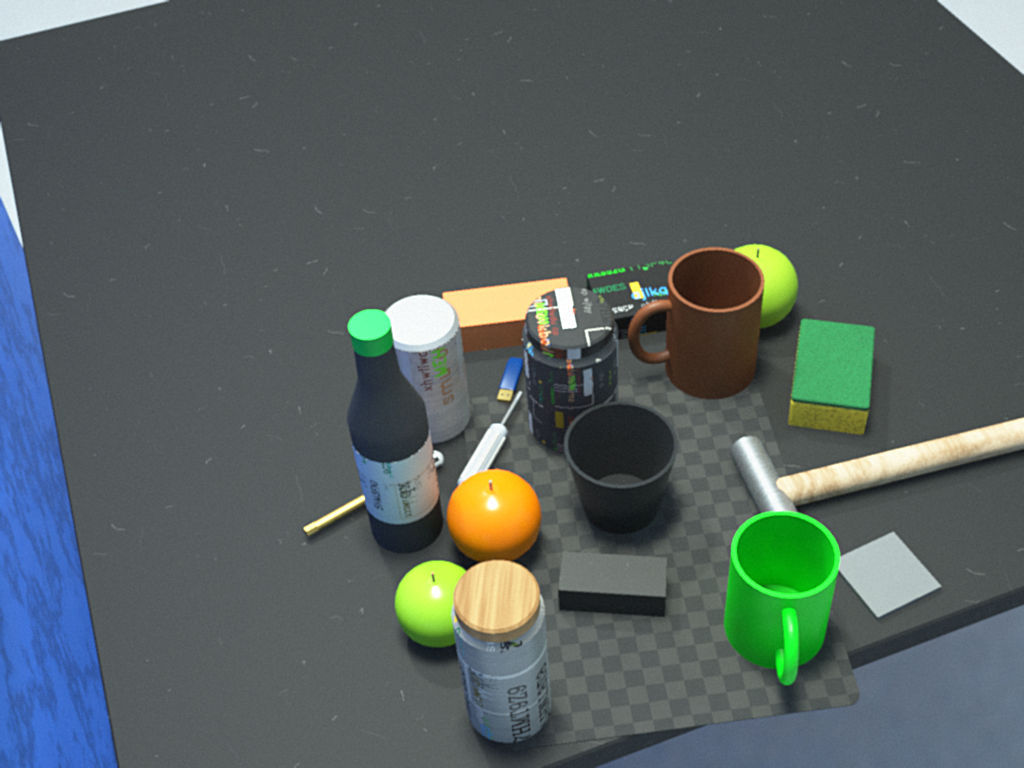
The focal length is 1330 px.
true distance the mug @ x=782, y=568 to the bottle @ x=391, y=442 - 31.4 centimetres
real distance the cup @ x=620, y=459 to pixel x=577, y=344 - 11.8 centimetres
Distance (the sponge @ x=832, y=376, pixel x=500, y=705) - 42.5 centimetres
pixel x=240, y=34 to pixel x=894, y=465 straight line - 98.1 centimetres
lens-to-mug @ x=782, y=568 distance - 101.9 centimetres
line length pixel x=118, y=241 to pixel x=942, y=650 - 113.8 centimetres
the bottle @ x=391, y=442 distance from viewpoint - 98.3 centimetres
